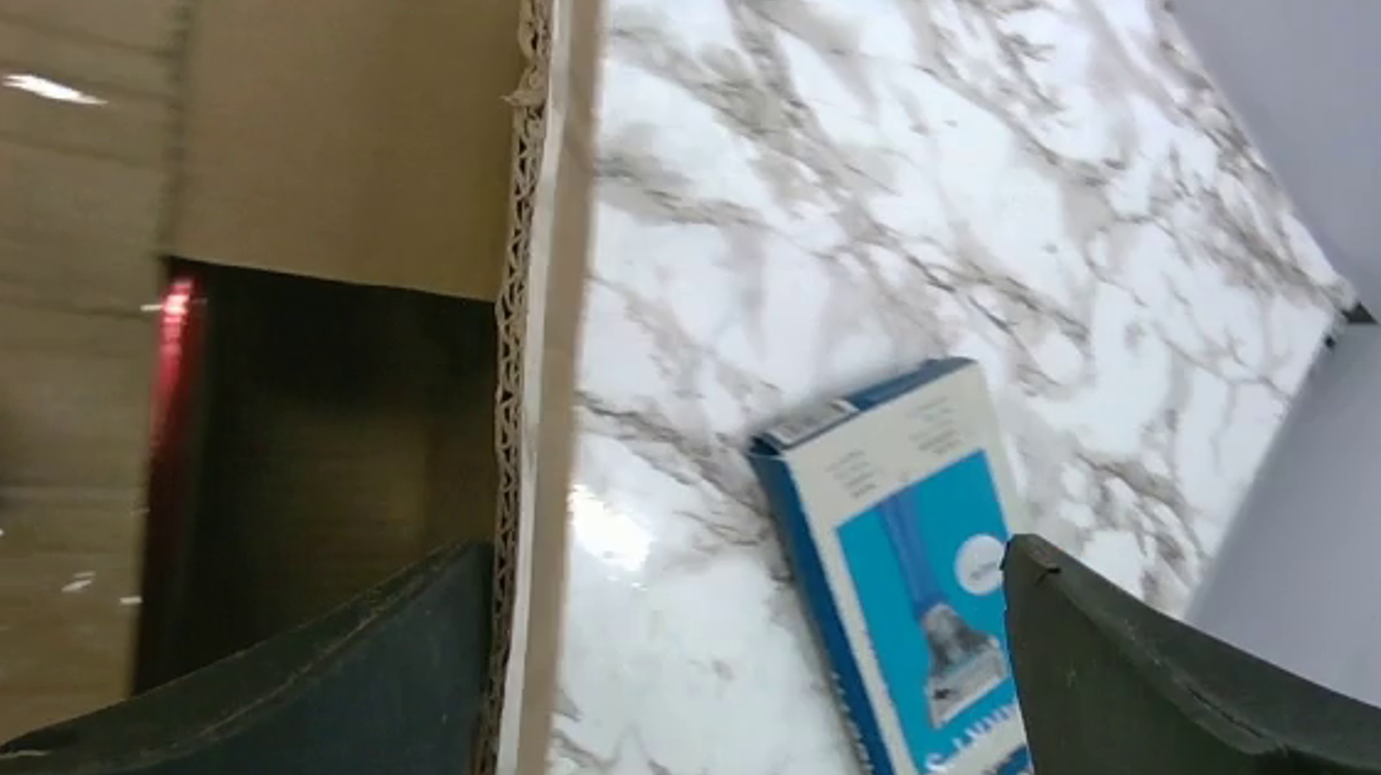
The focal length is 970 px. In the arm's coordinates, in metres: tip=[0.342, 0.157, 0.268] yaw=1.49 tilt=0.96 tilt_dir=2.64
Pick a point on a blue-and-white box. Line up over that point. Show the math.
Blue-and-white box: at (887, 483)
Spot straight below the gripper: (441, 473)
Gap right in the picture ~ 0.187 m
Gap up in the picture ~ -0.012 m
Picture right, in the arm's axes = (cos(yaw), sin(yaw)) = (cos(1.49), sin(1.49)) = (0.081, 0.997)
Picture up, in the arm's axes = (-sin(yaw), cos(yaw)) = (-0.997, 0.081)
Move = gap right * picture right + gap up * picture up = 0.187 * (0.081, 0.997) + (-0.012) * (-0.997, 0.081) = (0.027, 0.185) m
Goal = tip + move = (0.342, 0.157) + (0.027, 0.185) = (0.369, 0.342) m
Distance to move = sqrt(0.027**2 + 0.185**2) = 0.187 m
Already lined up (within 0.02 m)? 0.187 >= 0.02, so no
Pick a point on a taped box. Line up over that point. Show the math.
Taped box: at (296, 126)
Spot straight below the gripper: (441, 473)
Gap right in the picture ~ -0.057 m
Gap up in the picture ~ 0.078 m
Picture right, in the arm's axes = (cos(yaw), sin(yaw)) = (cos(1.49), sin(1.49)) = (0.081, 0.997)
Picture up, in the arm's axes = (-sin(yaw), cos(yaw)) = (-0.997, 0.081)
Move = gap right * picture right + gap up * picture up = -0.057 * (0.081, 0.997) + 0.078 * (-0.997, 0.081) = (-0.082, -0.051) m
Goal = tip + move = (0.342, 0.157) + (-0.082, -0.051) = (0.260, 0.106) m
Distance to move = sqrt((-0.082)**2 + (-0.051)**2) = 0.097 m
Already lined up (within 0.02 m)? 0.097 >= 0.02, so no
